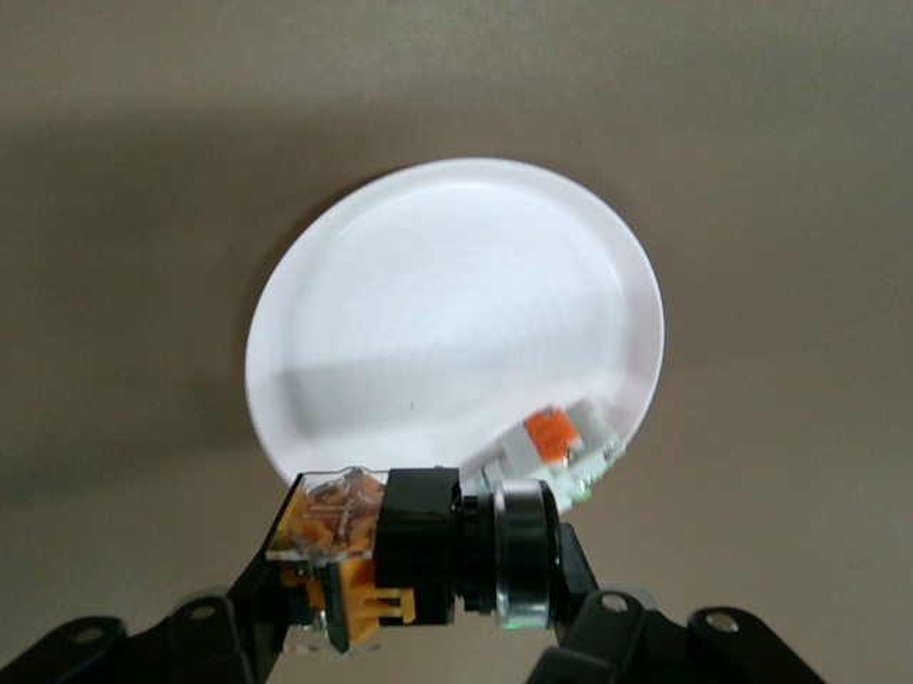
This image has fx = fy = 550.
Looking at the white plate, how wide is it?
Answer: From the image, the width of the white plate is estimated at 0.174 meters.
